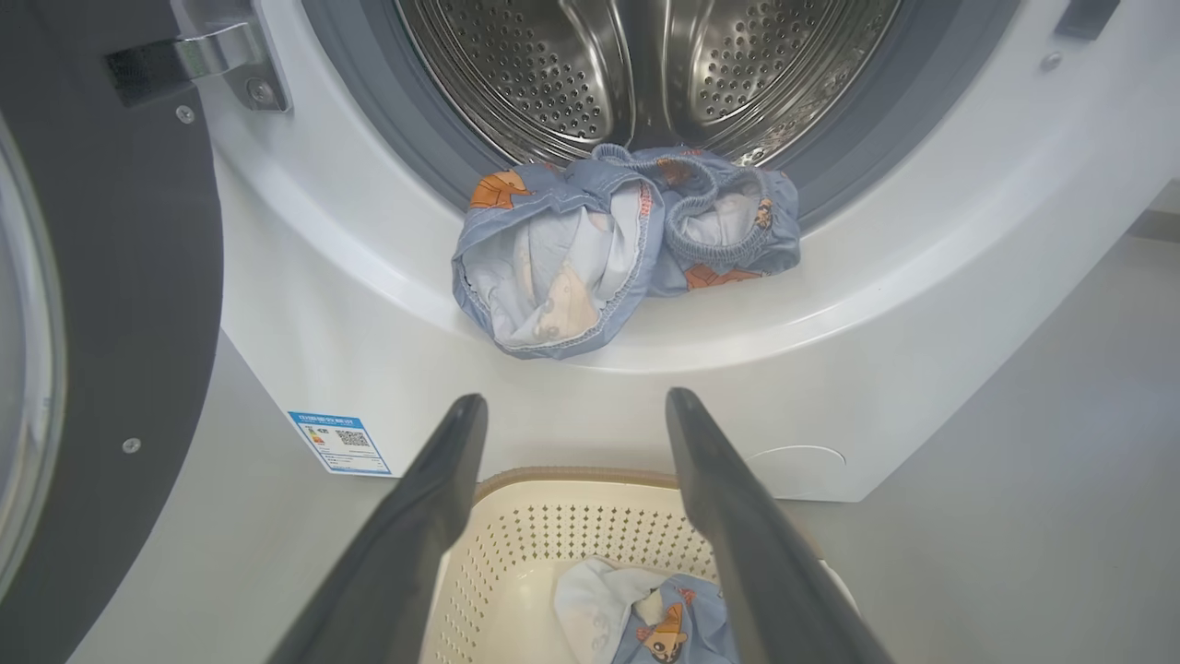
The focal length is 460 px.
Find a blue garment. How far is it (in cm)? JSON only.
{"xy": [661, 222], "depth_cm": 25.1}
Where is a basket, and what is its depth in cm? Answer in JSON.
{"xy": [555, 515], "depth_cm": 39.3}
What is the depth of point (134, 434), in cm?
19.4
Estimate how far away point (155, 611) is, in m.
0.38
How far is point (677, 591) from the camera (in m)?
0.36
